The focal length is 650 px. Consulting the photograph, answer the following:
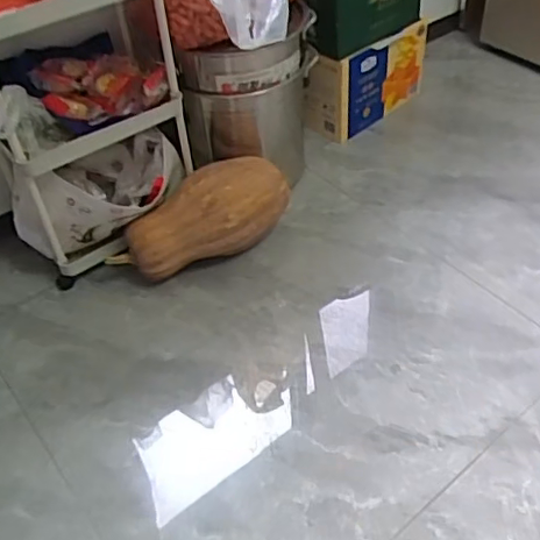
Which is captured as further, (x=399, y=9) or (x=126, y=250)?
(x=399, y=9)

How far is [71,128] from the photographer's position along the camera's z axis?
1.149 meters

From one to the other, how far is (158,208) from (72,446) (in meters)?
0.439

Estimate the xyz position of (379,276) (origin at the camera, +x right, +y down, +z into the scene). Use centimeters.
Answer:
(21.7, 1.2, 127.2)

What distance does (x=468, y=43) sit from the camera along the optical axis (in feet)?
5.938

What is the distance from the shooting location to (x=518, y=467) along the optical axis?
97.7cm

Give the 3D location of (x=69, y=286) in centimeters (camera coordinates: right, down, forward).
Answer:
(-38.5, 3.1, 129.0)

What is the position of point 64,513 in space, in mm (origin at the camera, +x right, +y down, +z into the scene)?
(-299, 356, 999)

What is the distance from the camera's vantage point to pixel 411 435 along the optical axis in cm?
103.2

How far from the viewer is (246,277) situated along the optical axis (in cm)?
128.4

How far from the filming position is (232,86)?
1.211 m

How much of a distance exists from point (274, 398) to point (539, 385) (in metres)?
0.778

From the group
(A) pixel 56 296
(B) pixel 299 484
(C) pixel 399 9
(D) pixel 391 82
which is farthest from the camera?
(D) pixel 391 82

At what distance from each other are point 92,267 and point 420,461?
27.75 inches

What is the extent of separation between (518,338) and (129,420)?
2.249 ft

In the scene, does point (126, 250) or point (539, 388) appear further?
point (126, 250)

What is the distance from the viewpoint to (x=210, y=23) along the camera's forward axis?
110.3 centimetres

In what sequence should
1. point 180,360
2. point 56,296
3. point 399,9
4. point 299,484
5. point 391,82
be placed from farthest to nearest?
point 391,82, point 399,9, point 56,296, point 180,360, point 299,484

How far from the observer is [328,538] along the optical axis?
939 millimetres

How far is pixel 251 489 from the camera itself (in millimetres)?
996

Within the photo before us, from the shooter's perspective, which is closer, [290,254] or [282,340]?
[282,340]

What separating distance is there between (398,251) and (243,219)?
327mm

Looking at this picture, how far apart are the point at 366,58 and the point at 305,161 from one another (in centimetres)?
27.3
